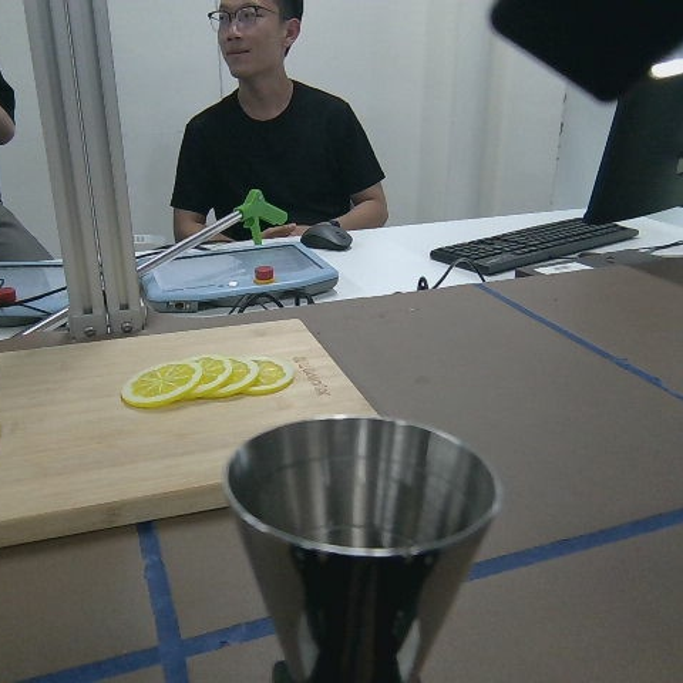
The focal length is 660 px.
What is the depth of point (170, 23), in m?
2.276
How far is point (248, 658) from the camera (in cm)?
28.2
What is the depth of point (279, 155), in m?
1.679
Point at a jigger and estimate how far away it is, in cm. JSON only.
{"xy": [364, 512], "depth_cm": 14.1}
